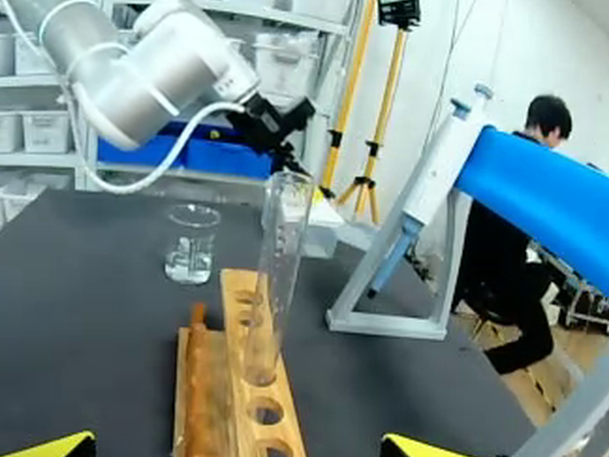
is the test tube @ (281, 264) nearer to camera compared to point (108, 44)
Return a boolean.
True
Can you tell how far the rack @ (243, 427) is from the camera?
18.7 cm.
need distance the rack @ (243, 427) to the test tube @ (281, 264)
8.8 cm.
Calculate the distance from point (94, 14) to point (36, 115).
161.8 cm.
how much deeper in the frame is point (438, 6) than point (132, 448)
204.9 cm.
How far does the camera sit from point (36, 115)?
160.8 cm.
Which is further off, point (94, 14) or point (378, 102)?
Point (378, 102).
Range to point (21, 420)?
21.9 cm.
